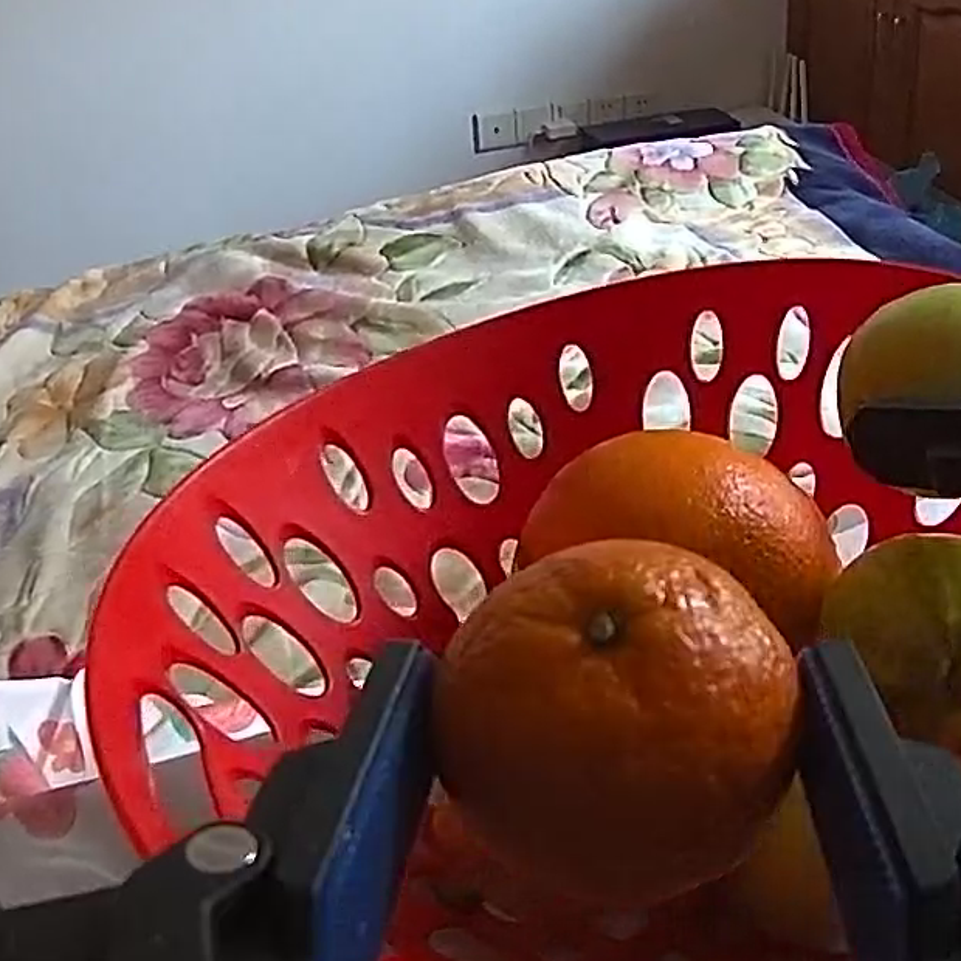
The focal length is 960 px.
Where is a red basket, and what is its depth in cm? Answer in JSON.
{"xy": [360, 515], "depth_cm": 24.9}
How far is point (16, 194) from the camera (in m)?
1.561
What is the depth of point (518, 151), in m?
1.976
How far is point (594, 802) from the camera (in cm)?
9.6
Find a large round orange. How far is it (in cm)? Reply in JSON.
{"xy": [617, 690], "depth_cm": 9.8}
